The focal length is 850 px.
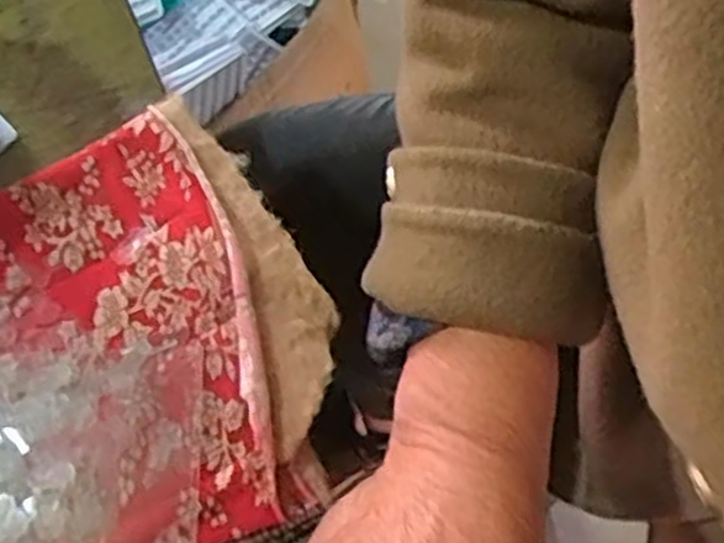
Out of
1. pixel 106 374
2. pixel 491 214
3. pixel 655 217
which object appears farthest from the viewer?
pixel 106 374

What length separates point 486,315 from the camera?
0.953 feet

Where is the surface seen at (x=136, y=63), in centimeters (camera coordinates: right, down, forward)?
(-10.5, -9.7, 39.4)

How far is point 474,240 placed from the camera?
0.291 meters

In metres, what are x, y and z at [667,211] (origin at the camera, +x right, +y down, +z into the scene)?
(0.075, -0.015, 0.208)

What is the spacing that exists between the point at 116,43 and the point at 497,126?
20.0 centimetres

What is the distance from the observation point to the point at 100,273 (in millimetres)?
339

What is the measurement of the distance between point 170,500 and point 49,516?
0.042 m

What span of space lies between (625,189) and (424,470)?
11.4 cm

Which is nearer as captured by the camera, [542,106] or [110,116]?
[542,106]

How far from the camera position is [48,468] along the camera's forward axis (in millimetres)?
309

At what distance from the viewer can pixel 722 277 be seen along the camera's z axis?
0.204 meters

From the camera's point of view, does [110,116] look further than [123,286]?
Yes

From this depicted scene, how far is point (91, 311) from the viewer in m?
0.335

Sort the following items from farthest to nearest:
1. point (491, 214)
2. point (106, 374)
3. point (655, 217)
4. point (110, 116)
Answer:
point (110, 116) > point (106, 374) > point (491, 214) > point (655, 217)

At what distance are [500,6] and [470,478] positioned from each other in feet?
0.533

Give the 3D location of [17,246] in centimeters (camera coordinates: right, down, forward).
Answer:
(-13.7, -1.0, 34.3)

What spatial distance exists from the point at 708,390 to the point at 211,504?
17.2cm

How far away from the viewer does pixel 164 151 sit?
0.354 metres

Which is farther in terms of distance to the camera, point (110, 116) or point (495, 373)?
point (110, 116)

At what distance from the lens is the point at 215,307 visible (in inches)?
12.98

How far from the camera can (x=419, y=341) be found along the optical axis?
313mm

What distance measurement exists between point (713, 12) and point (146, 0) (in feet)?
2.444
